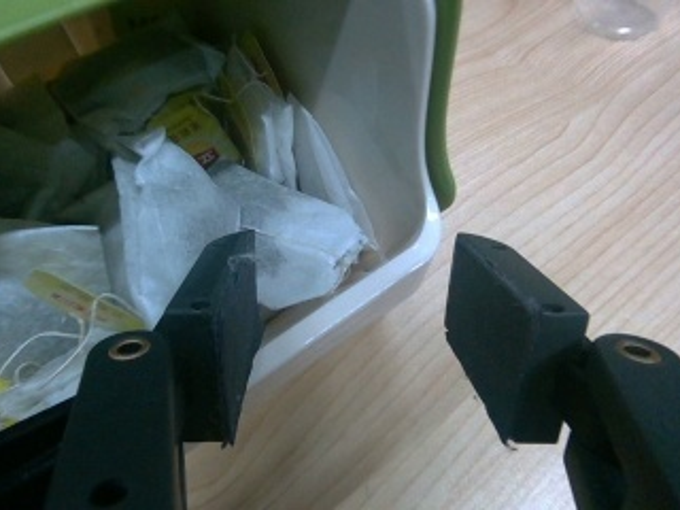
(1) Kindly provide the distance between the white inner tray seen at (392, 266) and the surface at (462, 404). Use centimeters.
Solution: about 7.4 centimetres
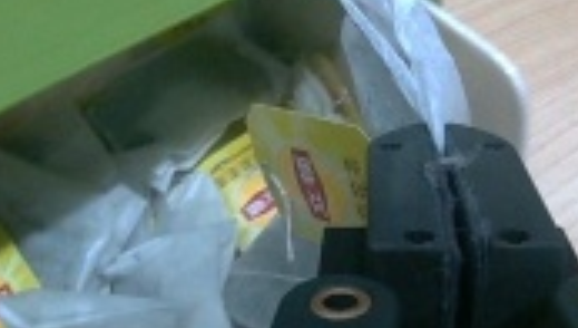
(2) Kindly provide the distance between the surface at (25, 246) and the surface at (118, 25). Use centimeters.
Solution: about 7.6 centimetres
